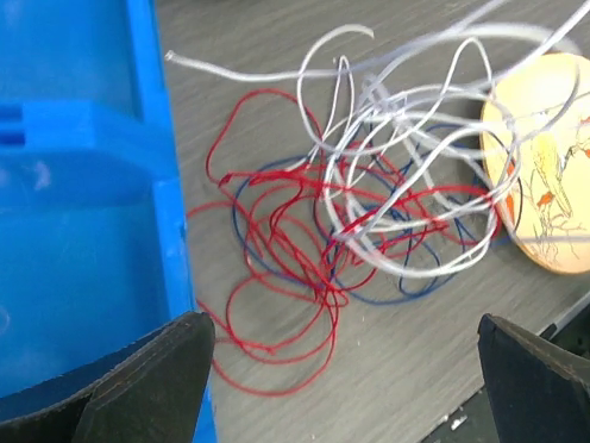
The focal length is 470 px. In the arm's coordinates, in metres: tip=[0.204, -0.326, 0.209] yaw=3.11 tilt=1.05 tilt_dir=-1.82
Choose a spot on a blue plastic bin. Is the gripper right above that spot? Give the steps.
Blue plastic bin: at (81, 255)
Where the gripper would land: (248, 326)
Gap right in the picture: about -0.106 m
Gap up in the picture: about 0.043 m
Picture right, in the arm's axes = (cos(yaw), sin(yaw)) = (cos(3.11), sin(3.11)) = (-1.000, 0.032)
Picture up, in the arm's axes = (-sin(yaw), cos(yaw)) = (-0.032, -1.000)
Move = gap right * picture right + gap up * picture up = -0.106 * (-1.000, 0.032) + 0.043 * (-0.032, -1.000) = (0.105, -0.046) m
New position = tip + move = (0.204, -0.326) + (0.105, -0.046) = (0.309, -0.372) m
Distance to move = sqrt(0.105^2 + (-0.046)^2) = 0.115 m
Lined up (within 0.02 m)? 0.115 >= 0.02, so no
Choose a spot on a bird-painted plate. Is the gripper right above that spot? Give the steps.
Bird-painted plate: at (585, 181)
Where the gripper would land: (248, 326)
Gap right in the picture: about 0.306 m
Gap up in the picture: about 0.137 m
Picture right, in the arm's axes = (cos(yaw), sin(yaw)) = (cos(3.11), sin(3.11)) = (-1.000, 0.032)
Picture up, in the arm's axes = (-sin(yaw), cos(yaw)) = (-0.032, -1.000)
Move = gap right * picture right + gap up * picture up = 0.306 * (-1.000, 0.032) + 0.137 * (-0.032, -1.000) = (-0.310, -0.127) m
New position = tip + move = (0.204, -0.326) + (-0.310, -0.127) = (-0.106, -0.453) m
Distance to move = sqrt((-0.310)^2 + (-0.127)^2) = 0.335 m
Lined up (within 0.02 m)? 0.335 >= 0.02, so no
